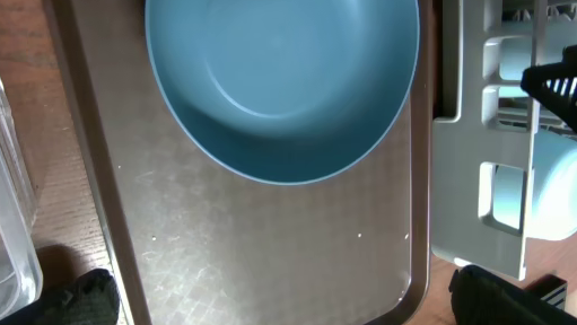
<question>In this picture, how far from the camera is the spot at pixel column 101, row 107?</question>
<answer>23.7 centimeters</answer>
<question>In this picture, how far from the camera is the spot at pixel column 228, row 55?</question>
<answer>26.5 centimeters</answer>
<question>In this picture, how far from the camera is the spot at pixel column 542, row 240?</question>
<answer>53.5 centimeters</answer>
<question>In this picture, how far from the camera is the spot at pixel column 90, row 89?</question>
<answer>23.2 centimeters</answer>
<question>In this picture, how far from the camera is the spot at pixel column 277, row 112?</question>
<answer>29.1 centimeters</answer>
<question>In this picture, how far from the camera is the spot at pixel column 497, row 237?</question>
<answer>35.3 centimeters</answer>
